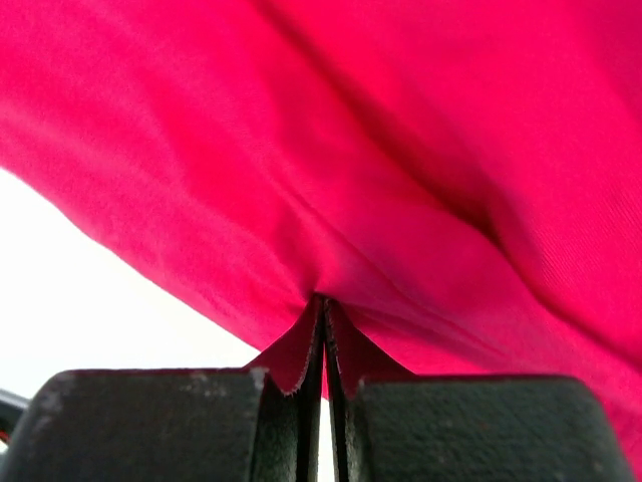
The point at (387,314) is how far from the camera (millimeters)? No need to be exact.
~140 mm

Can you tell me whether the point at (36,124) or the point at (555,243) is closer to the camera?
the point at (555,243)

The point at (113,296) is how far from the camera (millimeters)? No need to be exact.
~189 mm

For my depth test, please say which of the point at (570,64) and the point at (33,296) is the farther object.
the point at (33,296)

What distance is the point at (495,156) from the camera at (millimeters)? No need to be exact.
~104 mm

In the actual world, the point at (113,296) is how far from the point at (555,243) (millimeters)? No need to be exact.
~187 mm

